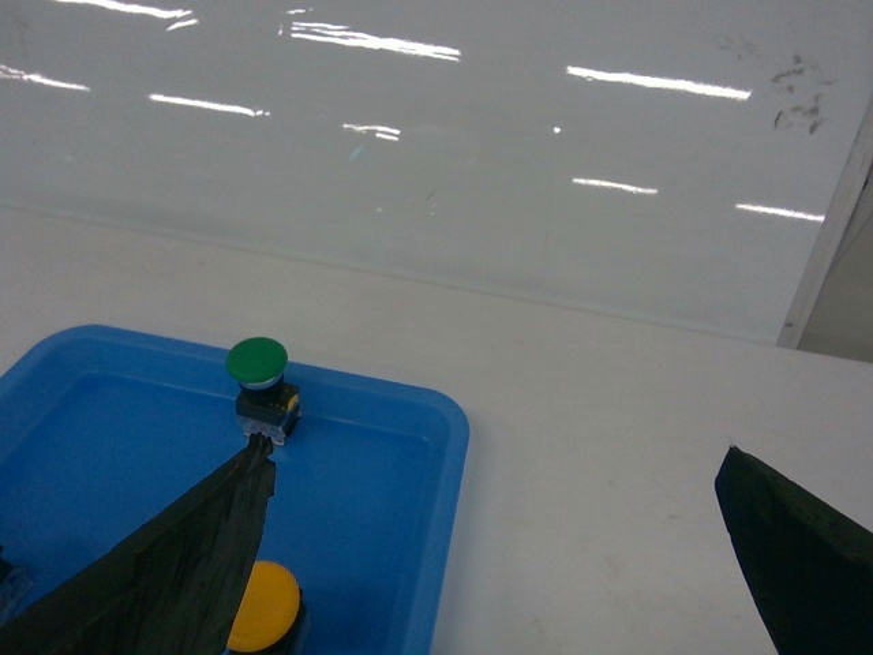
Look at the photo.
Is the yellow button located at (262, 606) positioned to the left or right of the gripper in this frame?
Left.
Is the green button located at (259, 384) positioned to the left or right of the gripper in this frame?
Left.
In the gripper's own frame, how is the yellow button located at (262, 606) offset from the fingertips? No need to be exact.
Left by 4 inches, down by 6 inches, forward by 3 inches.
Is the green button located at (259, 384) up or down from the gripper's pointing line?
Down.
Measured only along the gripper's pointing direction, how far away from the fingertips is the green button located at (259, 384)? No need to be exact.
Roughly 8 inches.
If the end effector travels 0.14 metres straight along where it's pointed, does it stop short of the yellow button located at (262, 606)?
No.
